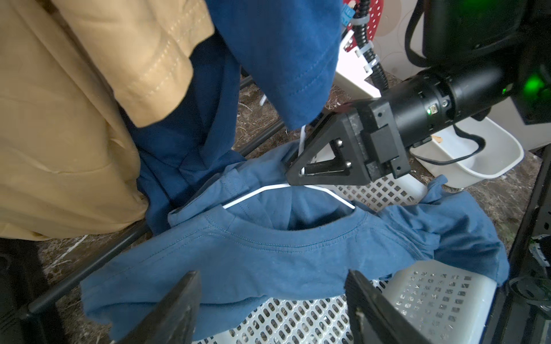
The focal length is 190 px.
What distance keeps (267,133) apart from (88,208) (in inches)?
11.72

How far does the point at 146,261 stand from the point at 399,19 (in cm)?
79.7

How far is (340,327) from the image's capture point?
0.885 feet

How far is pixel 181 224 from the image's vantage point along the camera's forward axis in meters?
0.201

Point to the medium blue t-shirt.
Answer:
(268,253)

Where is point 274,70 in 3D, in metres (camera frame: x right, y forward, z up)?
(0.001, 0.097, 0.048)

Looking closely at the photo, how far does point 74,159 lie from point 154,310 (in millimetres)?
167

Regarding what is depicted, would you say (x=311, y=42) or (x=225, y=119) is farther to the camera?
(x=225, y=119)

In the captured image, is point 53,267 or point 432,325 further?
point 53,267

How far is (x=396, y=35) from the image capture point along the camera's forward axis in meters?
0.589

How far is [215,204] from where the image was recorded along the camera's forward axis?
217 millimetres

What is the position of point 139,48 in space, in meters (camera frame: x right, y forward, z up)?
(-0.053, 0.076, 0.046)

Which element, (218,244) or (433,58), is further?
(218,244)

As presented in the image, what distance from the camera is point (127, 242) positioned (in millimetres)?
288

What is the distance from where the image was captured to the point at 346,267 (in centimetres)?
24.3

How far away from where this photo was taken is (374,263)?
9.60 inches

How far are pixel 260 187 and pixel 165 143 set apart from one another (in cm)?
15.7

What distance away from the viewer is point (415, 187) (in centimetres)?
26.9
